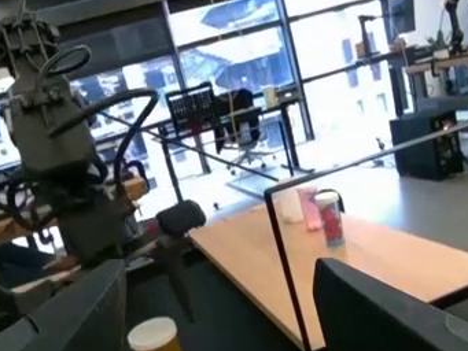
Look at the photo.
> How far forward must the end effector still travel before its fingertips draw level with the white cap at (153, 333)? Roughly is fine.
9 inches
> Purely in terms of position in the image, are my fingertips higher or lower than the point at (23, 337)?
Higher
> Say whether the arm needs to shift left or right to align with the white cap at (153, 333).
Left
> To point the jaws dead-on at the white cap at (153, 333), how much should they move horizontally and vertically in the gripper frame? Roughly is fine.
Left: 2 inches, then down: 8 inches
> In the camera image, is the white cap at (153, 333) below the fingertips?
Yes
